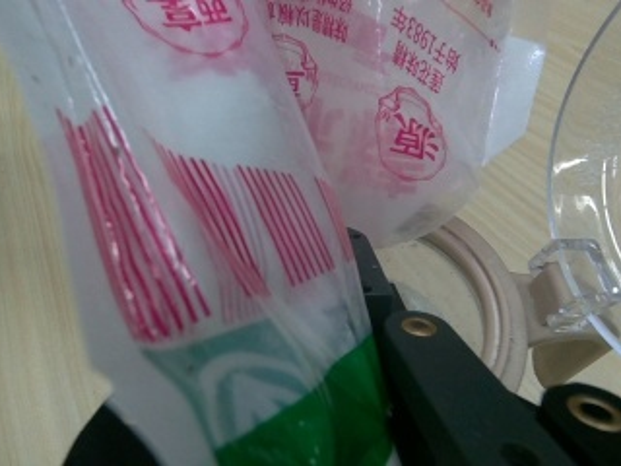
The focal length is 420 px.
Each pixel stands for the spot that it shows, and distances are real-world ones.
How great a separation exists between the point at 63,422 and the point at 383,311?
0.187 metres

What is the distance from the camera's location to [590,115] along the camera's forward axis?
0.100m

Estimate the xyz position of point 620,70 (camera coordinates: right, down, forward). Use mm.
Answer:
(66, -35, 93)

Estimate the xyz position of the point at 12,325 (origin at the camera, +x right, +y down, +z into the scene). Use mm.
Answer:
(-164, 51, 222)

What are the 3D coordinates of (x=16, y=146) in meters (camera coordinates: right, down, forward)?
(-0.222, -0.065, 0.304)

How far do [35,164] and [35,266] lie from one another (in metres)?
0.092

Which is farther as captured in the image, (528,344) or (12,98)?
(12,98)

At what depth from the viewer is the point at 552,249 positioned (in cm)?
10.7

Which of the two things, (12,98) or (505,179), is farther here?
(12,98)

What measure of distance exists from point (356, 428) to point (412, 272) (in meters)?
0.162

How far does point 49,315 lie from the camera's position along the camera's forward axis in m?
0.223

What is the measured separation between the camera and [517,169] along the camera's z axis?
0.253 metres

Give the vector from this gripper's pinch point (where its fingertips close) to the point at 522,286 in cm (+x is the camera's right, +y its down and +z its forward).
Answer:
(5.5, 0.8, 0.4)

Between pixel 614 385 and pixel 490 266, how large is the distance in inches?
4.69

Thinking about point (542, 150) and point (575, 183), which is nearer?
point (575, 183)

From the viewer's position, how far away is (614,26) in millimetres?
87

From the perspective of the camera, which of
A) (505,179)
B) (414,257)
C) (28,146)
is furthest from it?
(28,146)

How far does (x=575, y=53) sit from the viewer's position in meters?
0.306

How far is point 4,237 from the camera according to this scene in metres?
0.257

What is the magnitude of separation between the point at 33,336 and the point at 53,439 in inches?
2.26

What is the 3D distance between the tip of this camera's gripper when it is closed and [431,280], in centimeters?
12.1

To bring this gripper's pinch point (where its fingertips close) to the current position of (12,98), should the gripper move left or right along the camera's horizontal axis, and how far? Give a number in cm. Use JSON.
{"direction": "left", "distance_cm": 25.2}

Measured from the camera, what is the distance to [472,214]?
9.40 inches

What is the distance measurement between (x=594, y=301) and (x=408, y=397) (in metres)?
0.065

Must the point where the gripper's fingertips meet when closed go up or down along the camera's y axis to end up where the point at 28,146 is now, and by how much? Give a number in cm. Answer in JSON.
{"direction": "up", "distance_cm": 7.1}

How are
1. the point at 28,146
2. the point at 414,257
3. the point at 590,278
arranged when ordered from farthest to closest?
the point at 28,146
the point at 414,257
the point at 590,278

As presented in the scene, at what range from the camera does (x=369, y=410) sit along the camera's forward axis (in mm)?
66
